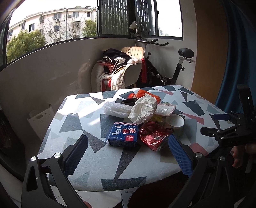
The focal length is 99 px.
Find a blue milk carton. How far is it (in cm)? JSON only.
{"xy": [123, 134], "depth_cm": 29.2}
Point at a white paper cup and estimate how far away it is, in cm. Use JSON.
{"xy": [175, 122], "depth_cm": 30.6}
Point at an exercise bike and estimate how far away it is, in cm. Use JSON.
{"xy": [177, 71], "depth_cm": 106.6}
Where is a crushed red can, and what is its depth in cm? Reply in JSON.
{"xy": [153, 136], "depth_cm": 29.1}
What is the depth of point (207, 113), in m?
0.409
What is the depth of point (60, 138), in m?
0.310
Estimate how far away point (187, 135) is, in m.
0.311
